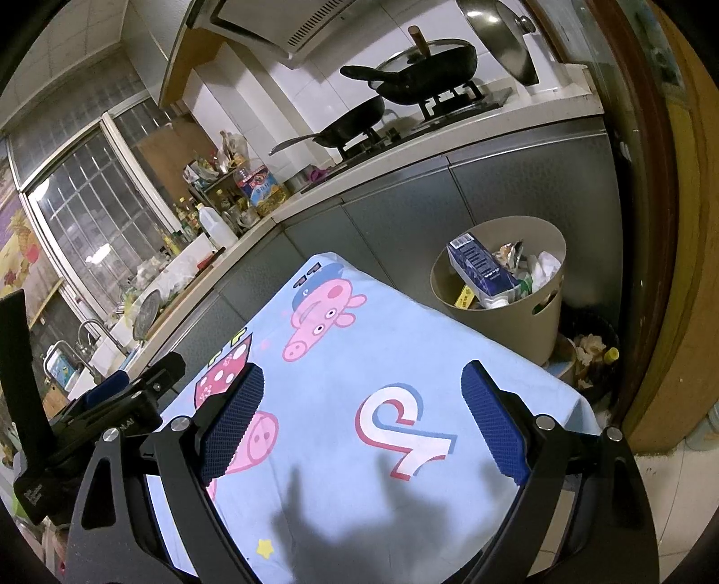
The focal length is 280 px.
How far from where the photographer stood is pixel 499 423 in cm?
7.6

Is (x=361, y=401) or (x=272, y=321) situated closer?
(x=361, y=401)

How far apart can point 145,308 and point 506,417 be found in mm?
1450

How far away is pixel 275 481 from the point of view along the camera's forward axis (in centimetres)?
25.6

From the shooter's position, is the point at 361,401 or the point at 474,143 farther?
the point at 474,143

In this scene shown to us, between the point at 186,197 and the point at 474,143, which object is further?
the point at 186,197

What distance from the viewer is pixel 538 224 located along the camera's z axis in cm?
36.6

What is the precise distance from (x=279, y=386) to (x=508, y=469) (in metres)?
0.367

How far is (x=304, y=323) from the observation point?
47.1 cm

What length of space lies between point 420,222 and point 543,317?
1.528 ft

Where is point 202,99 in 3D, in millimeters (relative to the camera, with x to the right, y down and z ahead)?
(-909, -1118, 1091)

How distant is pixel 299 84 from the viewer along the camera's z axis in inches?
42.18

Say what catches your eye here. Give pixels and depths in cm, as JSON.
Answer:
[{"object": "blue carton", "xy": [481, 263], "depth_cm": 34.0}]

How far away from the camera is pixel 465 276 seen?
0.368m

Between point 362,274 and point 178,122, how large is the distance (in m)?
1.785

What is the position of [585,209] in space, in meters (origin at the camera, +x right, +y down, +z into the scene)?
(0.460, -0.176, 0.411)

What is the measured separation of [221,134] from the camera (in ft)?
3.966

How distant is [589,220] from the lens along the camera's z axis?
16.54 inches
